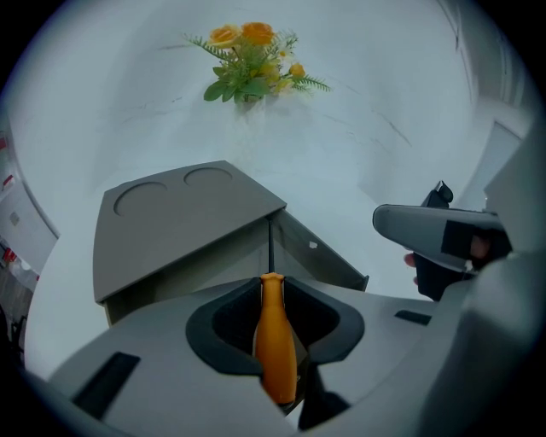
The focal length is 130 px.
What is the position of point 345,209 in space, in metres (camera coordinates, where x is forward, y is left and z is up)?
(0.327, -0.199, 0.020)

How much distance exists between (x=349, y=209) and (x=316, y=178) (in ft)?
0.512

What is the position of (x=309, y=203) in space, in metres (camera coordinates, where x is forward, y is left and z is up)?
(0.300, -0.087, 0.032)

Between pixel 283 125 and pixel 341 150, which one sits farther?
pixel 341 150

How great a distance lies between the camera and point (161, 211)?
0.119 m

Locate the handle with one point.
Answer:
(275, 340)

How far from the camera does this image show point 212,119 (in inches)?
9.29

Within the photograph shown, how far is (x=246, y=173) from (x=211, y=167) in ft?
0.290

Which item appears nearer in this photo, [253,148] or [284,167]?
[253,148]

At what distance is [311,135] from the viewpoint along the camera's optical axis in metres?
0.317

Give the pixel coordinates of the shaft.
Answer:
(271, 244)

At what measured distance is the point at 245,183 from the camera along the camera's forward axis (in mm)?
199

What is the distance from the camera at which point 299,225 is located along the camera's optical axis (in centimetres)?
17.0

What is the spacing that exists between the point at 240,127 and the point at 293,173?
0.749ft

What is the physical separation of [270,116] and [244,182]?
0.200 m

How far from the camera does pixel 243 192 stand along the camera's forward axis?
17.9 cm

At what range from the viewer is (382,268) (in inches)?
8.12

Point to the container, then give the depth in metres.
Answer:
[188,226], 0.116 metres

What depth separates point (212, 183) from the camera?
0.180 m

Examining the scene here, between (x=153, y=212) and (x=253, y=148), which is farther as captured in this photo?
(x=253, y=148)
